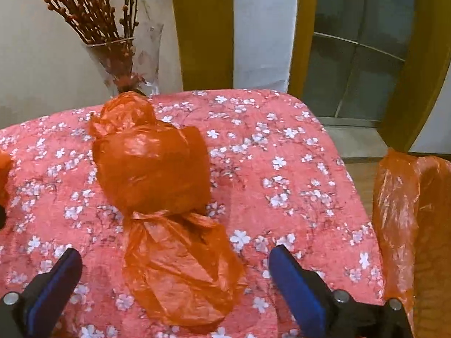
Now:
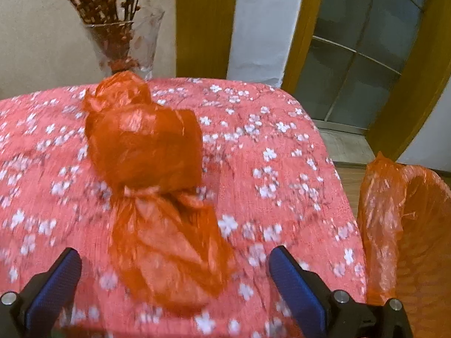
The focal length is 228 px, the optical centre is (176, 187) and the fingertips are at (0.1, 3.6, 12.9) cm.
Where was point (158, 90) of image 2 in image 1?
[164, 106]
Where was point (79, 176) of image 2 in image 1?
[91, 199]
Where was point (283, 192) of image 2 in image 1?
[295, 201]
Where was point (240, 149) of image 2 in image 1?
[249, 160]
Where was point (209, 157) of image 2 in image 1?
[219, 171]
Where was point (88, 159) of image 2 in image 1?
[98, 183]
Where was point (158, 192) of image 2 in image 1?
[167, 214]
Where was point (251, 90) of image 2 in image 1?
[257, 97]
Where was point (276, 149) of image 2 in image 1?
[285, 156]
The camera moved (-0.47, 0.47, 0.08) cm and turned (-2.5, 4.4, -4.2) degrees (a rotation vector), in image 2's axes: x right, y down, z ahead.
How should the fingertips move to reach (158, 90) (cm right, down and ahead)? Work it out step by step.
Same point in image 1: (164, 106)
Lens distortion: small
Without the rotation = (164, 106) rotated by (2.5, -4.4, 4.2) degrees = (152, 93)
Disparity in x = 152 - 158 = -6 px, too small to triangulate
Depth: about 20.0 cm
Right of the camera: about -1.6 cm
Down from the camera: about -9.1 cm
From the fingertips = (right, down, depth) - fingertips = (-1.6, -9.1, 20.0) - (0.1, 3.6, 12.9) = (-1.7, -12.7, 7.1) cm
Between the fingers? no
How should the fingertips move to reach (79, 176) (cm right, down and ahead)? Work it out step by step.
Same point in image 1: (91, 199)
Lens distortion: small
Without the rotation = (91, 199) rotated by (2.5, -4.4, 4.2) degrees = (70, 182)
Disparity in x = 70 - 79 = -9 px, too small to triangulate
Depth: about 14.3 cm
Right of the camera: about -6.5 cm
Down from the camera: about -0.7 cm
From the fingertips = (right, down, depth) - fingertips = (-6.5, -0.7, 14.3) - (0.1, 3.6, 12.9) = (-6.6, -4.3, 1.4) cm
Between the fingers? no
